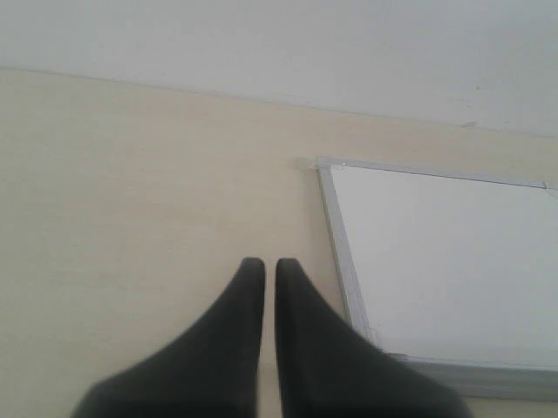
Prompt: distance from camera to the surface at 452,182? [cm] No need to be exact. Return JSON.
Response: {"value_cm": 53}

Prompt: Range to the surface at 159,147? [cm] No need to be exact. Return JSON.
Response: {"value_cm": 51}

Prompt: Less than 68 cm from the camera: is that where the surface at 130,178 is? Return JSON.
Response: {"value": true}

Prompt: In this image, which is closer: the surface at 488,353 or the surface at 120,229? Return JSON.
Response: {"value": "surface at 488,353"}

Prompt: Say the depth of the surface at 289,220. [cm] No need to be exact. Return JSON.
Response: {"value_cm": 43}

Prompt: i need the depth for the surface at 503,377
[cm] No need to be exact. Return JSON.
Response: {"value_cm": 31}

